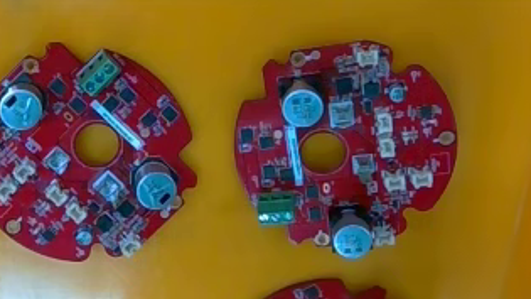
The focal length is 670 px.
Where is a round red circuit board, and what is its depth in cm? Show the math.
Location: (396, 144)
Endpoints: (260, 98), (437, 199)
Size in pixels = √((437 − 260)² + (199 − 98)²) = 204 px
Physical size ≈ 8.6 cm
Depth = focal length × physical size ÷ size in pixels = 670 × 8.6 ÷ 204 = 28.2 cm
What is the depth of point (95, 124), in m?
0.28
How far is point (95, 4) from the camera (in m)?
0.26
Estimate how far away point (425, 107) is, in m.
0.27
